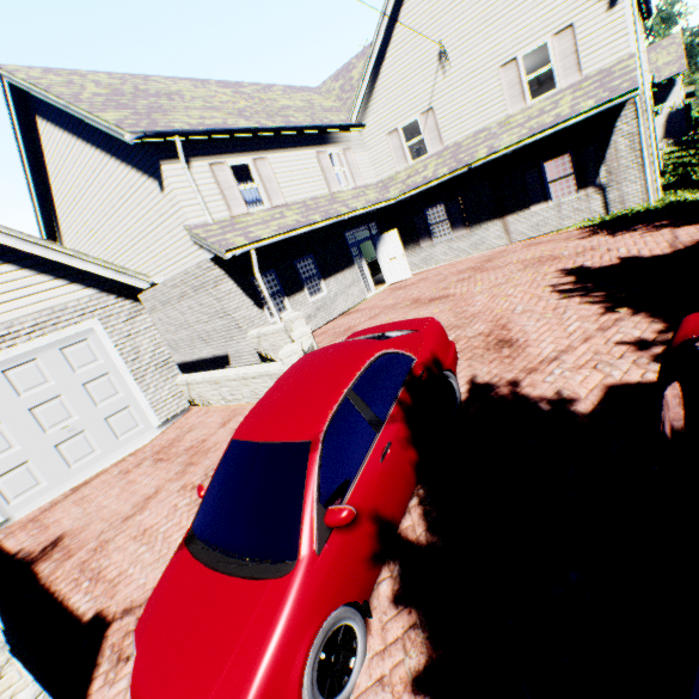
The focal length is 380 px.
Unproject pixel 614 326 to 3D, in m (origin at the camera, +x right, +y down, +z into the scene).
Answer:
(3.77, -0.32, 5.32)

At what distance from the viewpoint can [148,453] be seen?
9.07 m

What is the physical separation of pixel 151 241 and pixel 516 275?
11.4m

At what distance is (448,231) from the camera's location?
21206 millimetres

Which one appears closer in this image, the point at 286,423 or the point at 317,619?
the point at 317,619

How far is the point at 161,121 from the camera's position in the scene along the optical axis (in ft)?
37.2

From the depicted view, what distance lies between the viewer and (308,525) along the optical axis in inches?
120

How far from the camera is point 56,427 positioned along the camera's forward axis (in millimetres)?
8546

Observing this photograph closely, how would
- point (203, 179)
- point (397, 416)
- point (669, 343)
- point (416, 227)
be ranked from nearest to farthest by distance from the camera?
1. point (669, 343)
2. point (397, 416)
3. point (203, 179)
4. point (416, 227)

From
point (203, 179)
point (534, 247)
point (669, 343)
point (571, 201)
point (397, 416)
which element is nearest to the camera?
point (669, 343)

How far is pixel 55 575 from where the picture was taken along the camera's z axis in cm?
600

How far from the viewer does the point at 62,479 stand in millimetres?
8509

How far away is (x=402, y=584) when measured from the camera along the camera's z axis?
3468 millimetres

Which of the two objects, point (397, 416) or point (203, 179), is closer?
point (397, 416)

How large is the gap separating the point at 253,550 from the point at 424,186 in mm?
15222

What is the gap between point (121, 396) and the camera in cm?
951

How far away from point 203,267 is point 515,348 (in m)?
9.52

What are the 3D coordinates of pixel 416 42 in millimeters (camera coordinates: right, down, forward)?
(2563, -11656, 14716)

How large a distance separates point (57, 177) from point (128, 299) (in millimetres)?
8960

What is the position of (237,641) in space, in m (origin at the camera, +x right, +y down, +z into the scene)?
(-0.79, 2.07, 2.70)

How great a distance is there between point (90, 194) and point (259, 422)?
1429 centimetres

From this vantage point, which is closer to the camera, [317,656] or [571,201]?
[317,656]

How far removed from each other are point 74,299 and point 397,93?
14.3m
